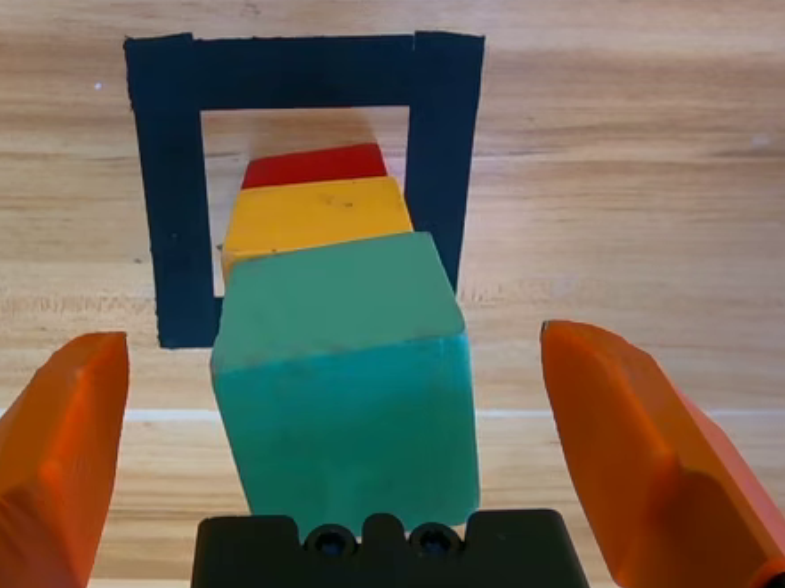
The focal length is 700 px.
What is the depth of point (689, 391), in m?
0.252
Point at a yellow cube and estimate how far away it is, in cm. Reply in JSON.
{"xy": [291, 218], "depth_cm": 15.9}
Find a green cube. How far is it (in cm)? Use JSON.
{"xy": [339, 360], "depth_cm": 10.8}
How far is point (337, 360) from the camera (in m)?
0.108
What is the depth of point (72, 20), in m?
0.197
